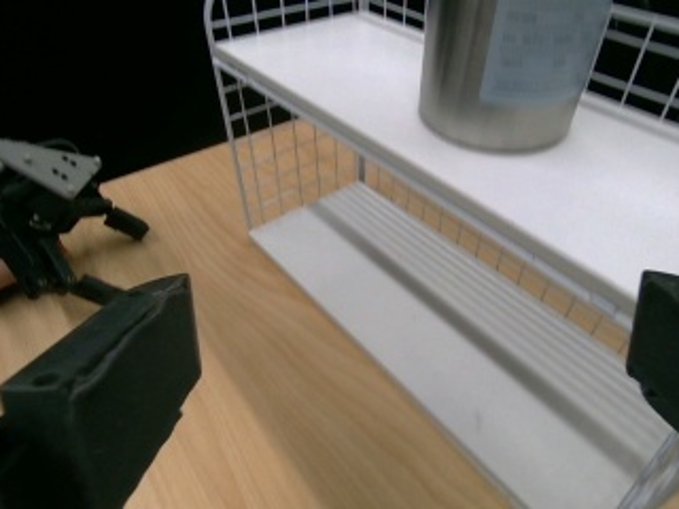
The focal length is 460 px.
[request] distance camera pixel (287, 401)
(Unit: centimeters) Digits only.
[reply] 36.1
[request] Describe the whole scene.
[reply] A white rack with wire mesh sides and two levels stands on a wood-grain surface, with a silver metal container on its upper shelf. Dark gripper fingers show at the left and right edges, and another dark mechanical device is at the far left. The background is black.
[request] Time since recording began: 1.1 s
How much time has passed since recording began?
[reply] 1.1 s
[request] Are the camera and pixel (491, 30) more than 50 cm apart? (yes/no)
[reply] No
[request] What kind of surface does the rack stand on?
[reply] A light wood-grain tabletop
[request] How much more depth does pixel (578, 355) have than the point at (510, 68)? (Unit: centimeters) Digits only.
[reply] 15.2
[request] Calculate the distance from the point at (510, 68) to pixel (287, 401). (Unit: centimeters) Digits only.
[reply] 27.8
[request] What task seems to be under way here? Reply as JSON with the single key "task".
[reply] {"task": "possibly handling a metal container on a rack"}
